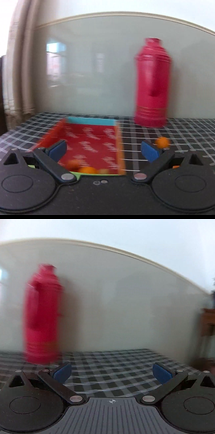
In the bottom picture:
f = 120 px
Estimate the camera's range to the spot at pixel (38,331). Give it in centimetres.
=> Roughly 36.5 cm.
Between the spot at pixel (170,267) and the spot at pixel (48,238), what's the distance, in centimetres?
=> About 79.4 cm apart.
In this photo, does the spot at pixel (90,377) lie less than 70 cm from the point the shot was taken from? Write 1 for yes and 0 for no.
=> 1
